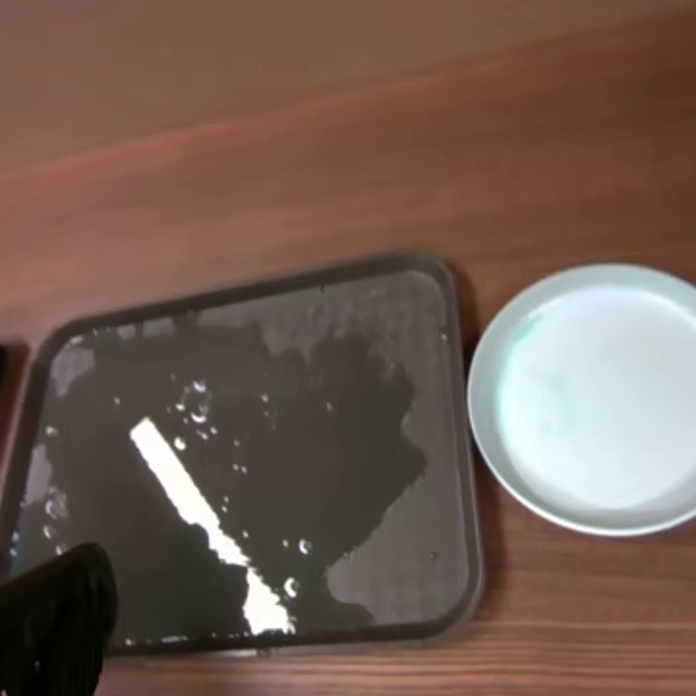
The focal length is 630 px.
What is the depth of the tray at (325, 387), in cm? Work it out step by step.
True size ≈ 29.3 cm
Opposite edges: (208, 293), (241, 647)
Size in pixels = √((241 - 208)² + (647 - 293)²) = 356 px
Distance from the camera = focal length × true size / size in pixels = 630 × 29.3 / 356 = 51.9 cm
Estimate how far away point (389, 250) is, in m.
0.539
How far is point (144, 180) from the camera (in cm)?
65.8
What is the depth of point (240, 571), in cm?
45.5
